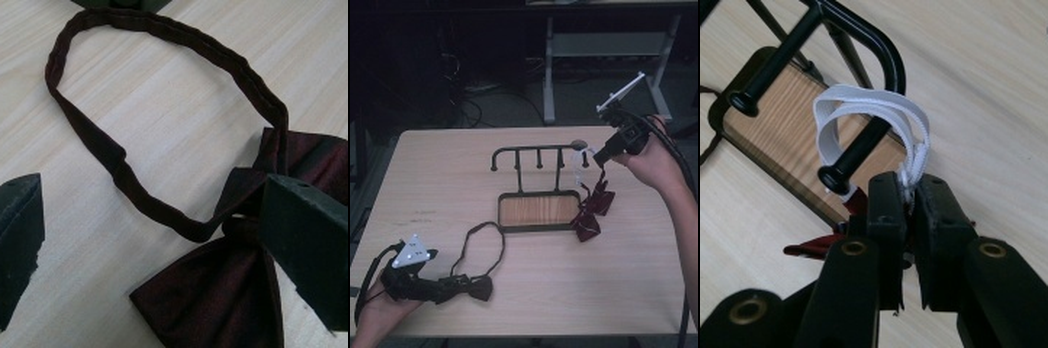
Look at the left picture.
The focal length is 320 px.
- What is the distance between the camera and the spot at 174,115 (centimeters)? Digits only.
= 18.0
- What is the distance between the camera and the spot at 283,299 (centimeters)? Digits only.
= 13.9
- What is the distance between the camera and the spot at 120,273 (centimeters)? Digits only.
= 13.6
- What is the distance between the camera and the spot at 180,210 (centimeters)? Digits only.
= 15.3
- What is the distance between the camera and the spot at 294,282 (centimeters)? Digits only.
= 8.6
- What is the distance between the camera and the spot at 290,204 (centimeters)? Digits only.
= 8.7
